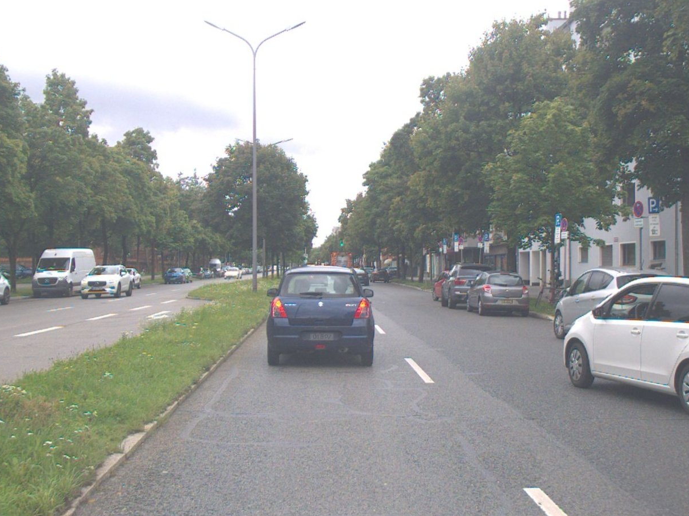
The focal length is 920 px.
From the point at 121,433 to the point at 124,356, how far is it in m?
4.70

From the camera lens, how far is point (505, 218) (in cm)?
3387

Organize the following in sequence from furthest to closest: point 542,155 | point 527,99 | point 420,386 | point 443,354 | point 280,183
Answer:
1. point 280,183
2. point 527,99
3. point 542,155
4. point 443,354
5. point 420,386

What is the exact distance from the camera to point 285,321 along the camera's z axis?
13.5m

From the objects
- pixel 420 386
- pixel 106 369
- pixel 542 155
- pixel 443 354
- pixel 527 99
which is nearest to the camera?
pixel 106 369

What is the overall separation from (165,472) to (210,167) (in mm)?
53660

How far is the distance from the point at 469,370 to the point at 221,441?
6.70 meters

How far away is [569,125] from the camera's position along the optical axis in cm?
3747

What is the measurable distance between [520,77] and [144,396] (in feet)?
106

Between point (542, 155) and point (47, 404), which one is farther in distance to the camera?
point (542, 155)

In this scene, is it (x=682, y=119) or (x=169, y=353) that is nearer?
(x=169, y=353)

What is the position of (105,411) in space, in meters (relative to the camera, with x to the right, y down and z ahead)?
(-2.12, 1.30, 8.12)

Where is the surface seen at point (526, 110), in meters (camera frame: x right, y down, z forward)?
(7.56, -5.83, 38.18)

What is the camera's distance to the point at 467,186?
143 ft

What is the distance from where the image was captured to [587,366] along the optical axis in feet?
39.1

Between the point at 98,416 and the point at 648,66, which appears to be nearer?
the point at 98,416

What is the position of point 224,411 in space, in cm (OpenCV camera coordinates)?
(-127, 155, 970)

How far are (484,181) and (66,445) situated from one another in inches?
1356

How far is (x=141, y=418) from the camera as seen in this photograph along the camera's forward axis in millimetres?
8284

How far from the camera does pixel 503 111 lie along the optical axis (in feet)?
126

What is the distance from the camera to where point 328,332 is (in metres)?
13.4

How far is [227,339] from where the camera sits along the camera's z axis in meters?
16.4

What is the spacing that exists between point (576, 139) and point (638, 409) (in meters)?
25.0
